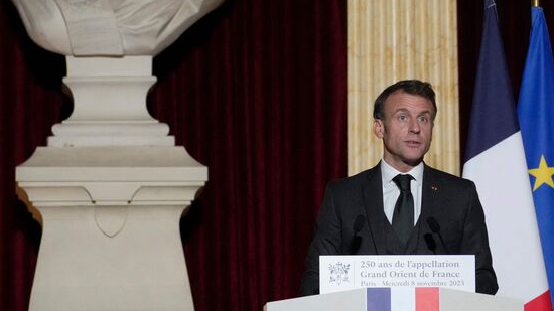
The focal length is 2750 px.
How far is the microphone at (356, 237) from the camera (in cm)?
756.6
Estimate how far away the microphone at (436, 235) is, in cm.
768.7
